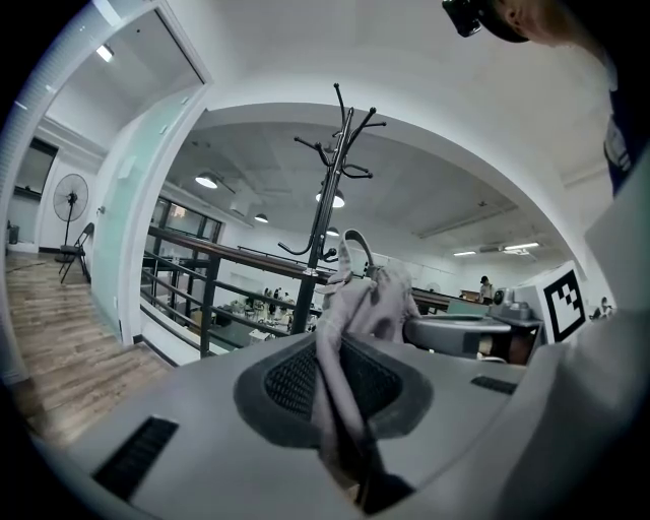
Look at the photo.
Find a rack and give the pixel.
Answer: <328, 208>
Depth estimate for point <276, 152>, please. (Unit: centimeters)
Answer: 289
I want to know how far point <278, 150> is from the camera. (Unit: centimeters)
Answer: 280
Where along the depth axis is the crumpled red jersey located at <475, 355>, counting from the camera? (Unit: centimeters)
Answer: no crumpled red jersey in view
